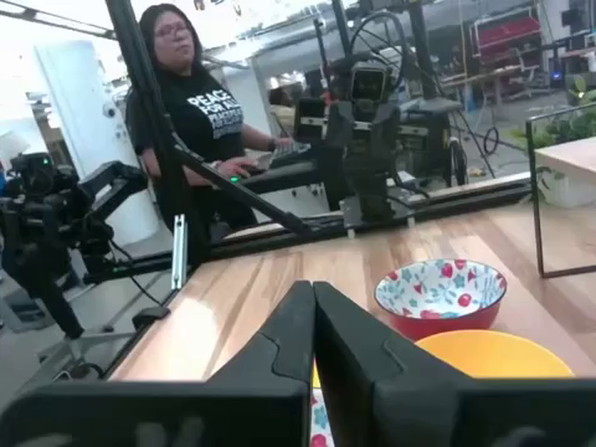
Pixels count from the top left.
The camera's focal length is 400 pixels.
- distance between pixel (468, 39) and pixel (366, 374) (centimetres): 442.3
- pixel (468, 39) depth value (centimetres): 382.3
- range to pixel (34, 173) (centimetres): 70.0
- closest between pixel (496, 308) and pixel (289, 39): pixel (496, 308)
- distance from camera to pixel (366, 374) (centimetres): 6.2
